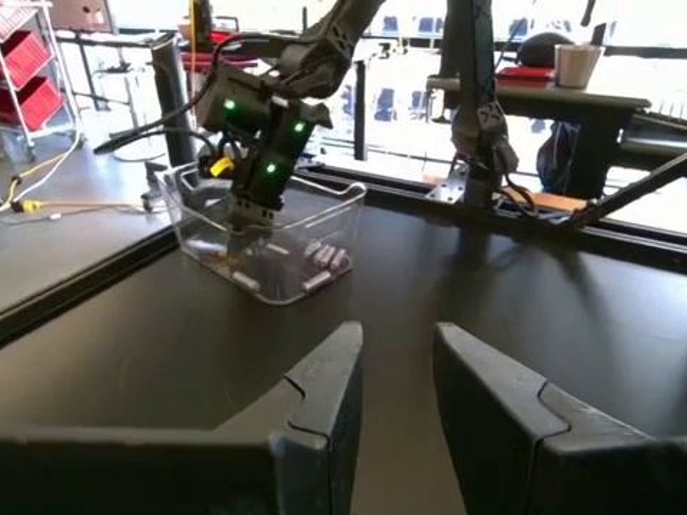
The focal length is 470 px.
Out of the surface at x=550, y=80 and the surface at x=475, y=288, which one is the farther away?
The surface at x=550, y=80.
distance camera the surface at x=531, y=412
6.3 cm.
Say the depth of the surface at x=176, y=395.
42.1 cm.
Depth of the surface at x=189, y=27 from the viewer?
248.3 cm.
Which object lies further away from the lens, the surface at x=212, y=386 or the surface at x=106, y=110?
The surface at x=106, y=110.
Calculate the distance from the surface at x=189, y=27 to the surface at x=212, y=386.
255.6 cm.
